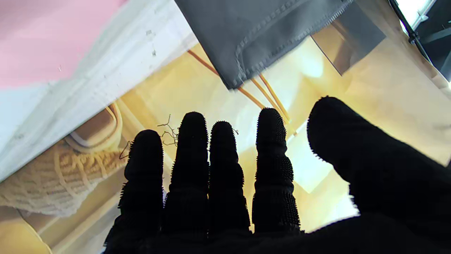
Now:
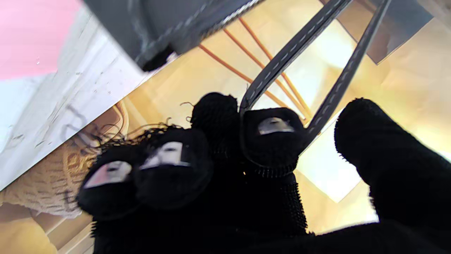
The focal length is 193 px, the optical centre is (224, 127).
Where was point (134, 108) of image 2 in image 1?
[127, 110]
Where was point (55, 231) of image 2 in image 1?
[47, 230]
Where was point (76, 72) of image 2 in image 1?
[85, 76]
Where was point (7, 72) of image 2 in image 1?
[32, 77]
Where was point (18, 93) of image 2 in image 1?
[33, 95]
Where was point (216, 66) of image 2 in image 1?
[205, 72]
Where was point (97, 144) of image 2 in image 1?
[90, 143]
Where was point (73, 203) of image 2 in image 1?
[66, 202]
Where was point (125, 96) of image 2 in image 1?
[118, 98]
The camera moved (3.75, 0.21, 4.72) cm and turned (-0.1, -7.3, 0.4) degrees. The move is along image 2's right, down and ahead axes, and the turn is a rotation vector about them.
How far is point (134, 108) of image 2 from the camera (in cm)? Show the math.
Match in image 1: (127, 110)
Lens distortion: small
Corrected for the turn = (127, 110) rotated by (0.1, 7.3, -0.4) degrees = (156, 111)
Parallax in x = 156 - 134 = 22 px
Pixels from centre = 156 - 224 = -68 px
Depth = (focal length * move right - pixels from centre * move ahead) / parallax = (193 * 3.75 - (-68) * 4.72) / 22 = (723.75 - (-320.96)) / 22 = 1044.71 / 22 = 47.5 cm
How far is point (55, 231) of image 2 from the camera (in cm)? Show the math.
Match in image 1: (47, 230)
Lens distortion: small
Corrected for the turn = (47, 230) rotated by (0.1, 7.3, -0.4) degrees = (88, 221)
Parallax in x = 88 - 55 = 33 px
Pixels from centre = 88 - 224 = -136 px
Depth = (focal length * move right - pixels from centre * move ahead) / parallax = (193 * 3.75 - (-136) * 4.72) / 33 = (723.75 - (-641.92)) / 33 = 1365.67 / 33 = 41.4 cm
